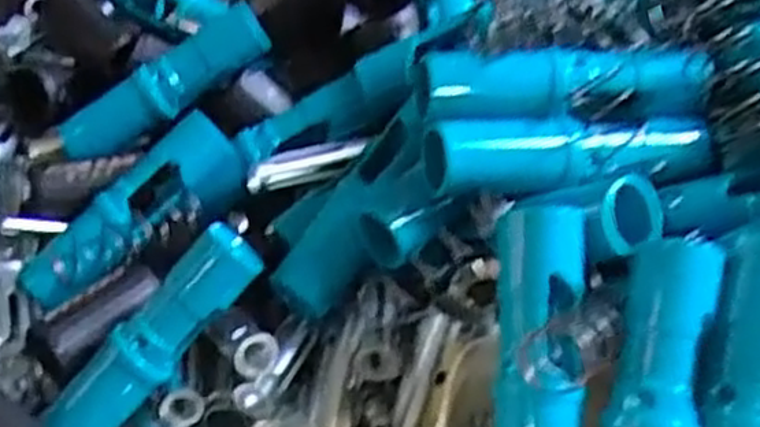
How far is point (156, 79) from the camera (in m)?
0.50
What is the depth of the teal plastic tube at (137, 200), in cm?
47.5
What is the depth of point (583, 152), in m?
0.38
